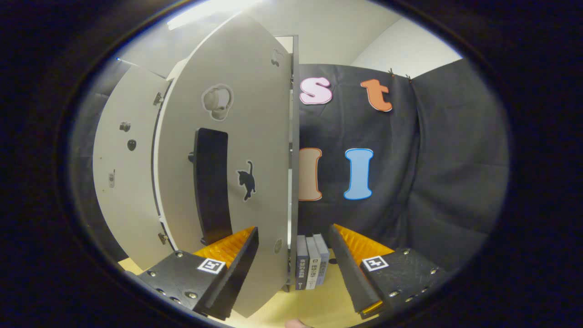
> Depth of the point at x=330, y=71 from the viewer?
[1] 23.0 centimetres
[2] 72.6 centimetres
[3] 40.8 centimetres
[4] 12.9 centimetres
[2]
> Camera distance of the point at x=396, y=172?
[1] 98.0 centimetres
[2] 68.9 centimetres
[2]
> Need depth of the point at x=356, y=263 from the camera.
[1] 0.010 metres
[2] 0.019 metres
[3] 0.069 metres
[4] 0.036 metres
[3]
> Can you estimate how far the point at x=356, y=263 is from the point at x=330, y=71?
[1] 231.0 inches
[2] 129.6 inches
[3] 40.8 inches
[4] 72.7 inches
[3]
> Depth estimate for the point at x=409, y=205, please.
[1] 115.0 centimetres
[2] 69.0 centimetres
[2]
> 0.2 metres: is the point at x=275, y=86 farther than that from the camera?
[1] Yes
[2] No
[1]
